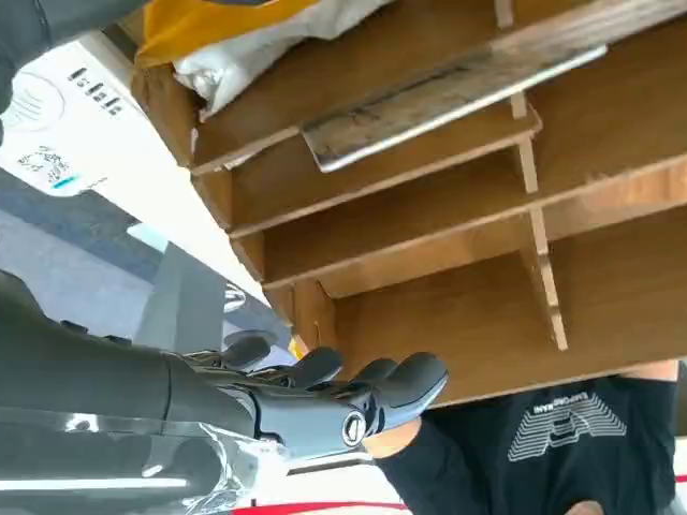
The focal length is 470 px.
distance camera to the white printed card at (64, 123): 18.9 centimeters.
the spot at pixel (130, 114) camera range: 19.2 centimeters.
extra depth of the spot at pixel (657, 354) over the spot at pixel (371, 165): 3.4 centimeters.
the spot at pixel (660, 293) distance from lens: 19.8 centimeters.
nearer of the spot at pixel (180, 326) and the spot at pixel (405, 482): The spot at pixel (405, 482).
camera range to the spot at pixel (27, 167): 20.4 centimeters.
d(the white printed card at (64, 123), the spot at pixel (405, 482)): 65.2 centimeters.
